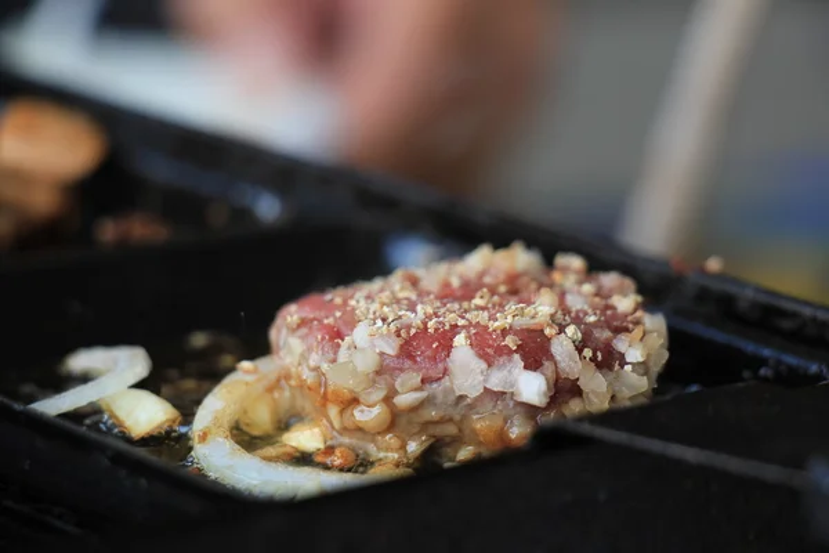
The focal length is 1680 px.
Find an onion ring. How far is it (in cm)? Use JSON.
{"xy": [248, 463], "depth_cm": 31.3}
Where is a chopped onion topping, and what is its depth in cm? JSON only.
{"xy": [104, 372], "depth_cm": 36.7}
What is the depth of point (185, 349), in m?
0.391
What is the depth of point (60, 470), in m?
0.295
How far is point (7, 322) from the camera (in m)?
0.396
